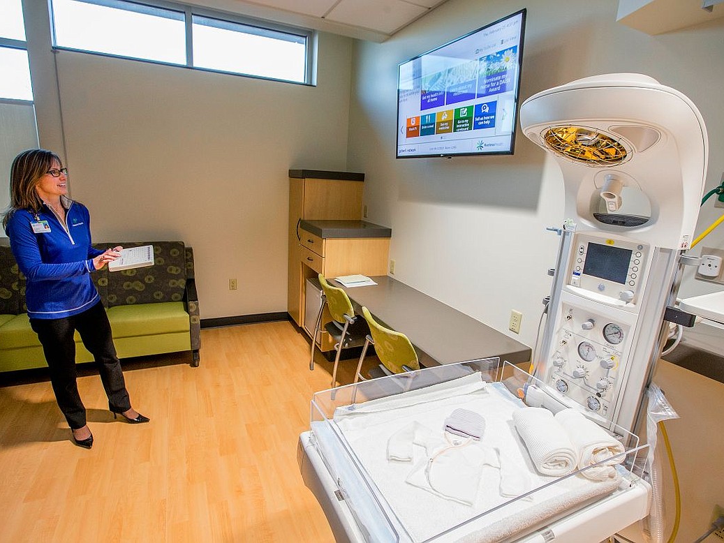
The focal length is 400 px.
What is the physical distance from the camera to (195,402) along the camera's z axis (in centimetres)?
259

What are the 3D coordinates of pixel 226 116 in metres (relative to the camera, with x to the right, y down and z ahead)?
(-1.15, -1.33, 3.45)

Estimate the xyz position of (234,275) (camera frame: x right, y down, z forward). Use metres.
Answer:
(-1.19, 0.04, 3.79)

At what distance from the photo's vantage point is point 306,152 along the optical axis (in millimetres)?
3780

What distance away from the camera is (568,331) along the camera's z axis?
3.86ft

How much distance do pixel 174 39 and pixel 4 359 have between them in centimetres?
264

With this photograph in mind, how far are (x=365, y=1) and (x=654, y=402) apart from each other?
2594mm

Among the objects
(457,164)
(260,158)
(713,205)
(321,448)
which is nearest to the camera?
(321,448)

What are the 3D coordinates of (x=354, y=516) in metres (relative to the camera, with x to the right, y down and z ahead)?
(-0.01, 0.49, 0.79)

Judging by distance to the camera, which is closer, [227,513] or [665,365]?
[665,365]

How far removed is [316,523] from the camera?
5.71ft

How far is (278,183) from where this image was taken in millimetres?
3743

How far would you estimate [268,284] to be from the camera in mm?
3939

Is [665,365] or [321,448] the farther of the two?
[665,365]

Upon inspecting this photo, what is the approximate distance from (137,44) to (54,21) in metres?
0.52

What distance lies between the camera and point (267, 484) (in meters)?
1.95

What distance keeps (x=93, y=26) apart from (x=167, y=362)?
2.60 metres

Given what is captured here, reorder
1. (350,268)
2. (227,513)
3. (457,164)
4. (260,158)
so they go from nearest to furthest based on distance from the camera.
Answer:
(227,513) < (457,164) < (350,268) < (260,158)

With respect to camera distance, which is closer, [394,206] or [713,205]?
[713,205]

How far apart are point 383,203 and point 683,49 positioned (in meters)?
2.20

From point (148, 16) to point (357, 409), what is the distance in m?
3.63

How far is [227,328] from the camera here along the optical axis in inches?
151

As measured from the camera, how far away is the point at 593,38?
1.52 metres
